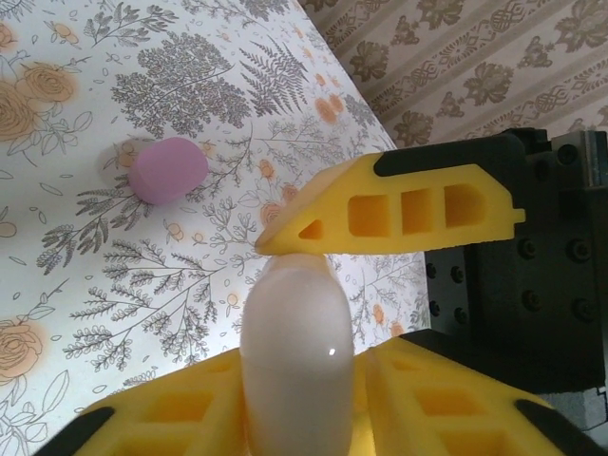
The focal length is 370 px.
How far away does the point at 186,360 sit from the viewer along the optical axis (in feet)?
0.805

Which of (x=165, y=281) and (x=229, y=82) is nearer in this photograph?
(x=165, y=281)

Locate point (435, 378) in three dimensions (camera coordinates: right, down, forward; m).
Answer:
(0.024, 0.028, 0.069)

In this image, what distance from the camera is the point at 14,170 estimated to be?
0.705 ft

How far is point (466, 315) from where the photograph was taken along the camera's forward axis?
139 mm

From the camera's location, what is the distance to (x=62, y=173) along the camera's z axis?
23.3 centimetres

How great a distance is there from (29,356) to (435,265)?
0.206m

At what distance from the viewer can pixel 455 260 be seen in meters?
0.139

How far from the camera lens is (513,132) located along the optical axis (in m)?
0.116

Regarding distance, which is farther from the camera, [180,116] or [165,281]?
[180,116]

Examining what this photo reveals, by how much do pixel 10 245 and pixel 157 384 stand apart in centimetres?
18.9

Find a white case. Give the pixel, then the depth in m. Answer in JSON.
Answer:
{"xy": [295, 332], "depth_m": 0.061}

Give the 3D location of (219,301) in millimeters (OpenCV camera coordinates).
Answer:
(-66, 55, 280)

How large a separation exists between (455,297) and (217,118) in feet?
0.932

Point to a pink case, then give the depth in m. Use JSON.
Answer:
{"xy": [168, 170], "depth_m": 0.260}

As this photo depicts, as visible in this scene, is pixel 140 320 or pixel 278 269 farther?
pixel 140 320

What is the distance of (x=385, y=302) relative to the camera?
1.427 ft

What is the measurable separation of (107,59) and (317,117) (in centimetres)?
25.8

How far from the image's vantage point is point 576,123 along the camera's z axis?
1.830 feet
